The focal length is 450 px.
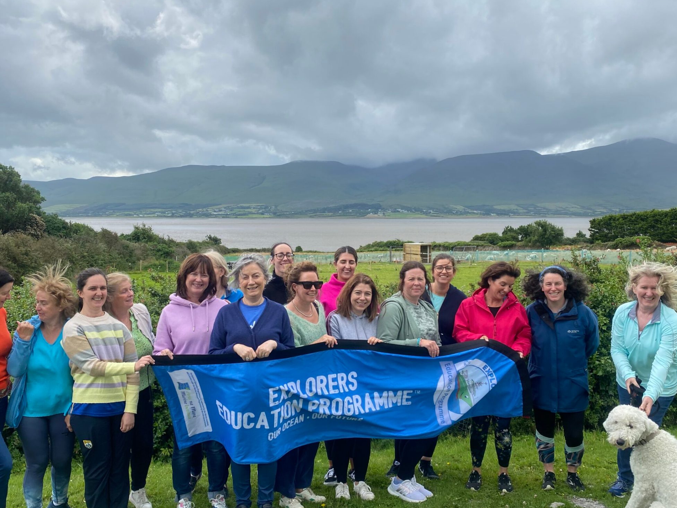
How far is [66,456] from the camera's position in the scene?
4.19 m

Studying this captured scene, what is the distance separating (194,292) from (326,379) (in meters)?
1.59

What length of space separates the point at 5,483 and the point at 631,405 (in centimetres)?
585

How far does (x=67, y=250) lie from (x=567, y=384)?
34.6m

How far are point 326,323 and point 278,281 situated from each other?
1.35 m

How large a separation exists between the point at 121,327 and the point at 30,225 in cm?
4715

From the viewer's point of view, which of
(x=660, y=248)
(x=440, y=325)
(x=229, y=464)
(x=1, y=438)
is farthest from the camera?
(x=660, y=248)

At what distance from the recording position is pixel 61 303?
13.6 ft

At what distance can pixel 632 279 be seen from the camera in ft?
15.6

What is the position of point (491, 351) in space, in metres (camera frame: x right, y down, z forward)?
(1.60, 1.03, 4.78)

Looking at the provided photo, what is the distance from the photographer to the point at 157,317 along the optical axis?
717cm

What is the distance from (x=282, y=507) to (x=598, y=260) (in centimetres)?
764

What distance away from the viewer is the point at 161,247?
53475mm

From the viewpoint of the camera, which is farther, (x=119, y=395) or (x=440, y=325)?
(x=440, y=325)

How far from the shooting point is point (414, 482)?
16.4 ft

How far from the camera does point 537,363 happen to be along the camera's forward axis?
4.94 m

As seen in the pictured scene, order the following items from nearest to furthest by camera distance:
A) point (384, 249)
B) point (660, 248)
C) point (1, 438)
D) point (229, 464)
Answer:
point (1, 438), point (229, 464), point (660, 248), point (384, 249)

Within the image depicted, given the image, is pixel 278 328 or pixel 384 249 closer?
pixel 278 328

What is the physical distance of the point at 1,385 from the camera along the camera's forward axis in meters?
3.97

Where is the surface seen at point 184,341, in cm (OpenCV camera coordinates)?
(-153, 87, 443)

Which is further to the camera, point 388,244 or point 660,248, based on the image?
point 388,244

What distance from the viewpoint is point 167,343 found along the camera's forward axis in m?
4.44

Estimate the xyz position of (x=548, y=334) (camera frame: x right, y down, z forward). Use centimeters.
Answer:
(226, 87, 491)
